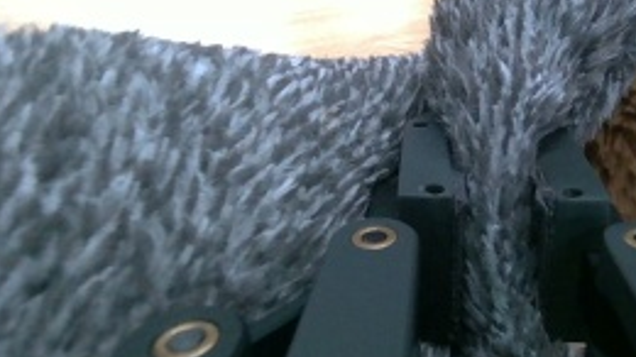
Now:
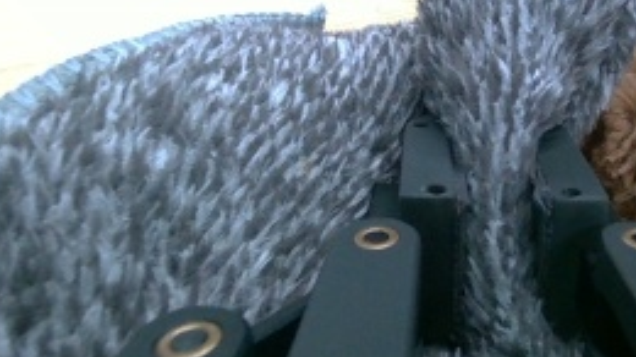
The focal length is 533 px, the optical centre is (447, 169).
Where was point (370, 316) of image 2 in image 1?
on the gripper
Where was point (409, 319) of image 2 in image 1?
on the gripper
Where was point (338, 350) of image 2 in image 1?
on the gripper
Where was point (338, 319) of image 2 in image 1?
on the gripper
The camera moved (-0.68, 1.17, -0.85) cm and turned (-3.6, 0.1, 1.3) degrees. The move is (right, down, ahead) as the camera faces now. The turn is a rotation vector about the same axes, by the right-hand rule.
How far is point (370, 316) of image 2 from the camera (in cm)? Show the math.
Same point in image 1: it moves with the camera, so can't triangulate
Estimated depth ~ 6.1 cm
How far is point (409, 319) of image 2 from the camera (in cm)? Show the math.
Same point in image 1: it moves with the camera, so can't triangulate
Estimated depth ~ 6.1 cm
